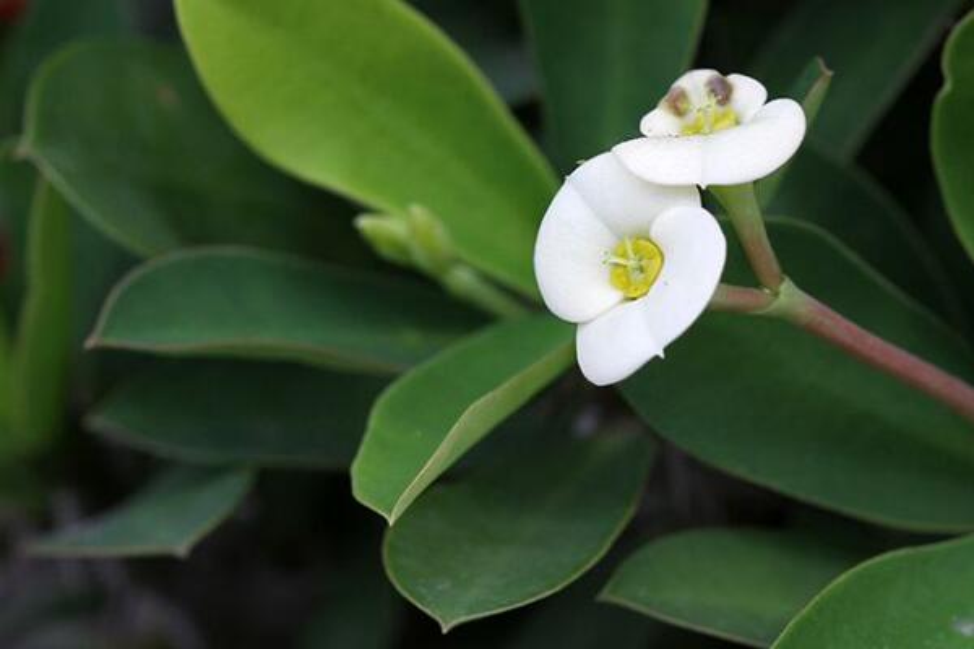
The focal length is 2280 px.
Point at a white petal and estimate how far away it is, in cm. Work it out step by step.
Pixel: (719, 150)
Opposite edges: (630, 169), (804, 132)
Apparent span = sqrt((804 - 630)^2 + (169 - 132)^2) = 178 px
Physical span: about 1.3 cm
Depth = focal length * physical span / apparent span = 2280 * 1.3 / 178 = 16.7 cm
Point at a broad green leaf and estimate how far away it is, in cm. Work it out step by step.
Pixel: (278, 312)
Opposite edges: (106, 302), (479, 322)
Apparent span = sqrt((479 - 106)^2 + (322 - 302)^2) = 374 px
Physical span: about 3.4 cm
Depth = focal length * physical span / apparent span = 2280 * 3.4 / 374 = 20.7 cm
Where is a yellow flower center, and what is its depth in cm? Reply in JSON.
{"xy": [633, 266], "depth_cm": 16.6}
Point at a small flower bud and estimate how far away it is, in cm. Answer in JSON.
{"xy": [387, 236], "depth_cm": 20.3}
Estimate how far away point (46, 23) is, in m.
0.25
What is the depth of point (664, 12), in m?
0.21
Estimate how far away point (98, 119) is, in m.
0.22
